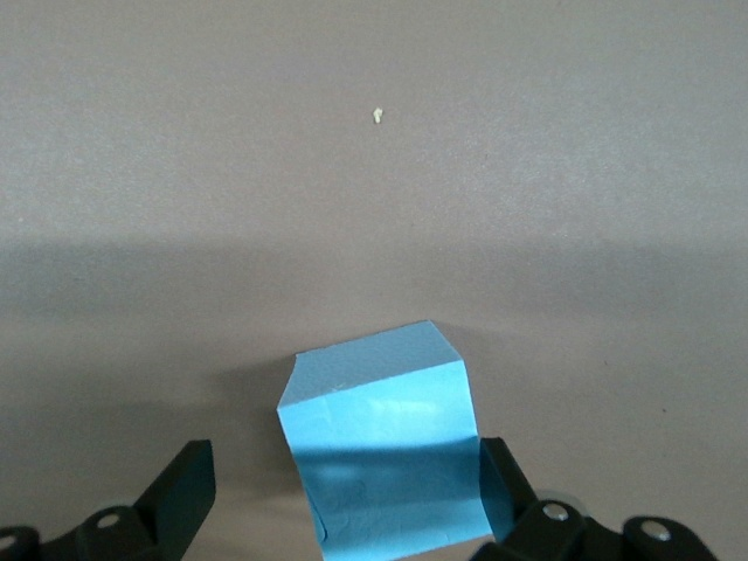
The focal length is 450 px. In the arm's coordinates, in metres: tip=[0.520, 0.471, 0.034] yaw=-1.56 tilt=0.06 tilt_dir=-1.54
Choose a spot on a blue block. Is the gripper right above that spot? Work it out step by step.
Blue block: at (375, 409)
Where the gripper would land: (347, 447)
Error right in the picture ≈ 0.009 m
Error up in the picture ≈ 0.024 m
Picture right, in the arm's axes = (cos(yaw), sin(yaw)) = (cos(-1.56), sin(-1.56)) = (0.011, -1.000)
Picture up, in the arm's axes = (-sin(yaw), cos(yaw)) = (1.000, 0.011)
Move = error right · picture right + error up · picture up = 0.009 · (0.011, -1.000) + 0.024 · (1.000, 0.011) = (0.024, -0.009) m
Goal = tip + move = (0.520, 0.471) + (0.024, -0.009) = (0.544, 0.462) m
Length of the move = √(0.024² + (-0.009)²) = 0.026 m
Lined up (within 0.02 m)? 0.026 ≥ 0.02, so no
